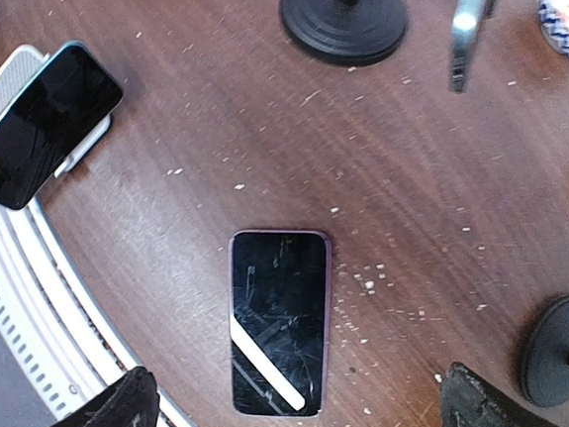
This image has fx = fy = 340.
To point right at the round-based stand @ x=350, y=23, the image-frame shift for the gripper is up.
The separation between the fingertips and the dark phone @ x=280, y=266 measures 5.7 inches.
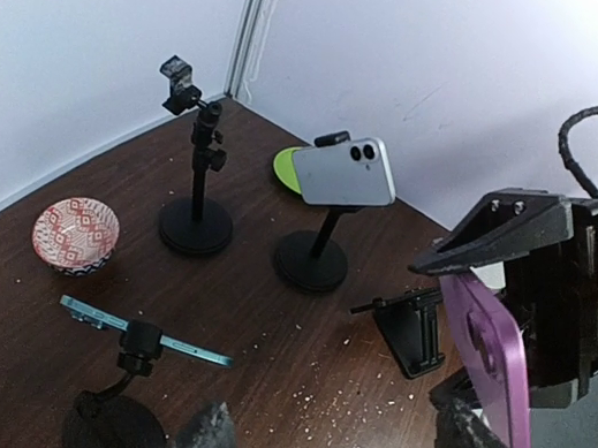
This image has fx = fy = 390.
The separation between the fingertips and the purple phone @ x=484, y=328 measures 2.4 inches.
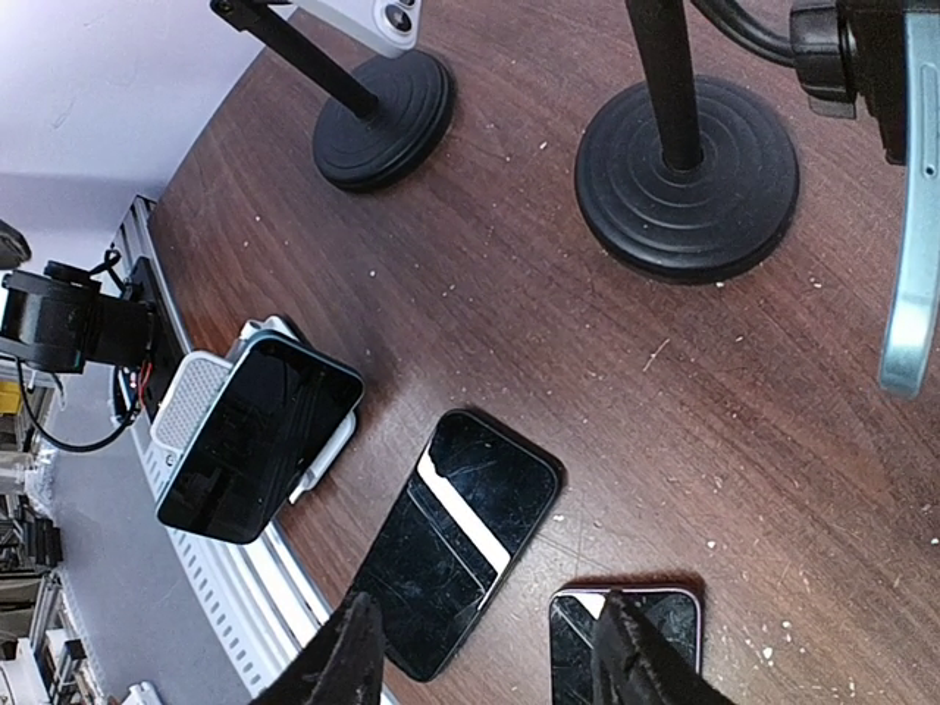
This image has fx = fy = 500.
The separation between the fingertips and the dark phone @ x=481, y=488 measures 5.8 inches.
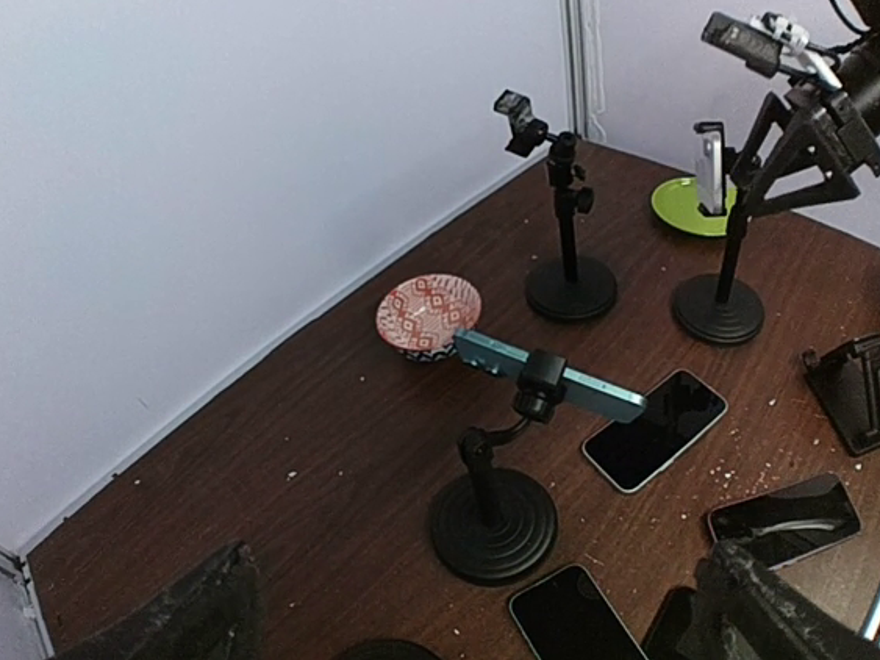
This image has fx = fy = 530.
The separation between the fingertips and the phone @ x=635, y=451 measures 16.3 inches.
